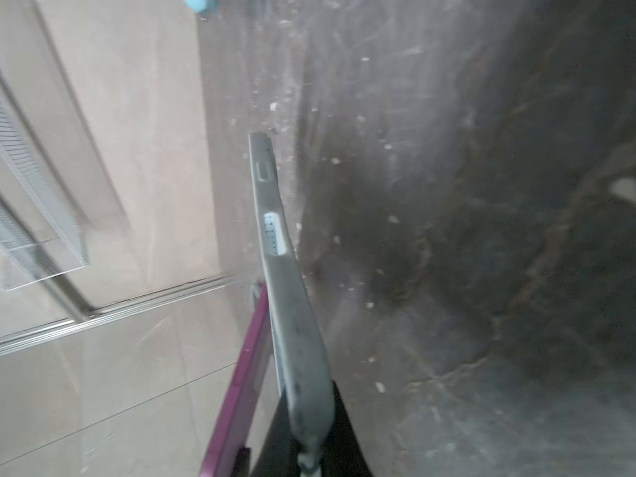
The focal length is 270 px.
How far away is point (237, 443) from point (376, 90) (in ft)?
0.61

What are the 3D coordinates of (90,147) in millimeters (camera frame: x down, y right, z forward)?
(-168, -448, 513)

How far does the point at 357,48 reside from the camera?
13.2 cm

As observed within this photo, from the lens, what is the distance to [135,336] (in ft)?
2.69

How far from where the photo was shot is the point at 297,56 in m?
0.18

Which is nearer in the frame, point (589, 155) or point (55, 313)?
point (589, 155)

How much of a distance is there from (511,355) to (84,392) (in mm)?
996

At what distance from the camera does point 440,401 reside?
0.14m

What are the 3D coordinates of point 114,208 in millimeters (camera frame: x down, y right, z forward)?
(-68, -483, 621)

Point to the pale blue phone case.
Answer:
[297,330]

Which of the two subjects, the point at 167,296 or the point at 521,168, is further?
the point at 167,296

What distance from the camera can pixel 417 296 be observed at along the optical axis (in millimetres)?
133

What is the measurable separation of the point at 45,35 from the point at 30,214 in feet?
1.14

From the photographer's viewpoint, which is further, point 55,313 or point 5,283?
point 55,313

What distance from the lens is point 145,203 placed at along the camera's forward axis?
648 millimetres

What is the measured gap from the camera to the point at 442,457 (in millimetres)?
142

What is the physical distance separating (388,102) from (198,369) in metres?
0.90

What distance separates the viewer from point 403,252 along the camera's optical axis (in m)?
0.14
